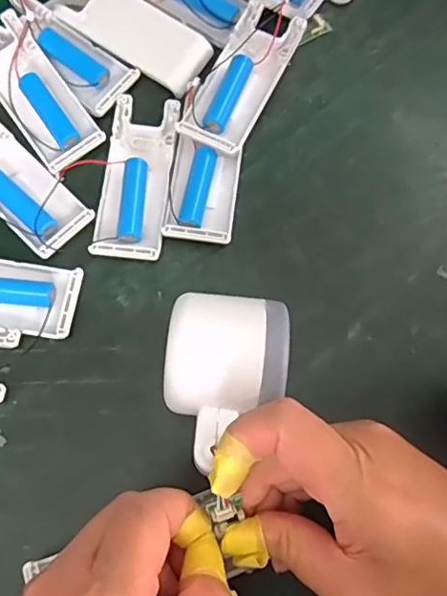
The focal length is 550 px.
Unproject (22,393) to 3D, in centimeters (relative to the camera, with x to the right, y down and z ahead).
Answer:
(-10.7, 5.1, 28.8)

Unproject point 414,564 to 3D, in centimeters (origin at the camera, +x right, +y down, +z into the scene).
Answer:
(6.7, 9.4, 19.8)

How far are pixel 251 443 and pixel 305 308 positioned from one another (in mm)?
118

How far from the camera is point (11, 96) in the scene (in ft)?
1.095

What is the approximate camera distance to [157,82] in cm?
34.8

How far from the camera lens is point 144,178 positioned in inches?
12.66

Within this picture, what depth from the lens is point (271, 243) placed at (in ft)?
1.067

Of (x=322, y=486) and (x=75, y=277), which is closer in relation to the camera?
(x=322, y=486)

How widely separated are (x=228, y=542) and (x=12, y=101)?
278 millimetres

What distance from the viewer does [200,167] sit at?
1.058ft

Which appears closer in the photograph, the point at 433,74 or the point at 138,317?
the point at 138,317

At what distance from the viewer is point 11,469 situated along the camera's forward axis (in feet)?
0.905

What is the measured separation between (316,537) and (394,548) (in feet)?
0.113

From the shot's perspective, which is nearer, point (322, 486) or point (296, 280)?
point (322, 486)

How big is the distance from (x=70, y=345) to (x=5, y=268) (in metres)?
0.058

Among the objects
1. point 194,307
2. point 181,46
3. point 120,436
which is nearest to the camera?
point 194,307

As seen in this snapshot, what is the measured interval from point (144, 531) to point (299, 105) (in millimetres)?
271

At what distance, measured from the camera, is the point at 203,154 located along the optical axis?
0.323m

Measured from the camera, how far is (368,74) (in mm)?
366

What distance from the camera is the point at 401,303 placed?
1.034 ft

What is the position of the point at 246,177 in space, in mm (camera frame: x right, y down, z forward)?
(14, -74, 339)

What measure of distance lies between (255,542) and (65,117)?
255 millimetres

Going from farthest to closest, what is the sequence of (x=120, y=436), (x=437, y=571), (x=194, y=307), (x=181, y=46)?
1. (x=181, y=46)
2. (x=120, y=436)
3. (x=194, y=307)
4. (x=437, y=571)
